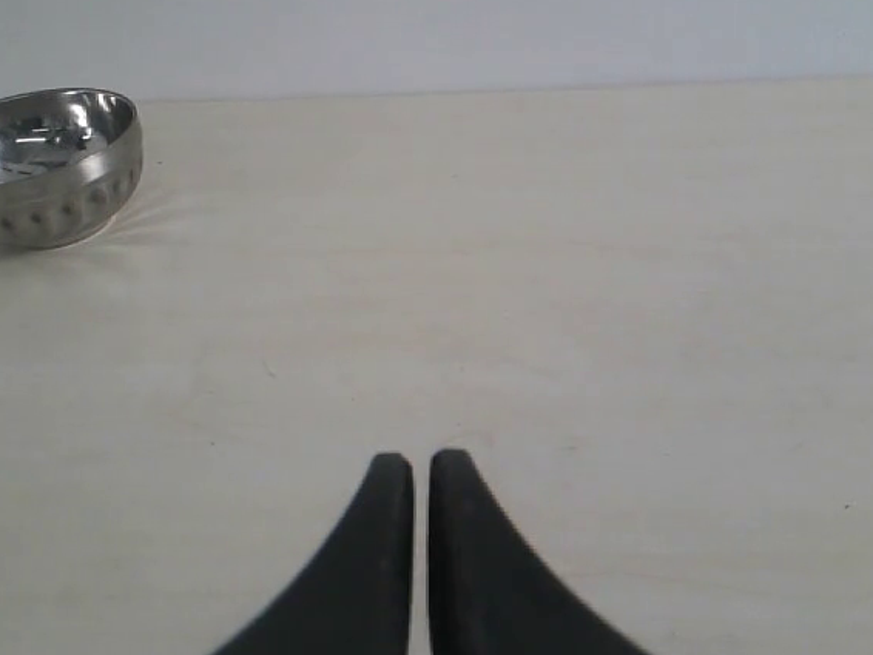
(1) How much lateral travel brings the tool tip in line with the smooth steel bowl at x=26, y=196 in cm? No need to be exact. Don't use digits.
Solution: Left twenty-two centimetres.
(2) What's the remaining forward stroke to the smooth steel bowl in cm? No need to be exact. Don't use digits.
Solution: Thirty-two centimetres.
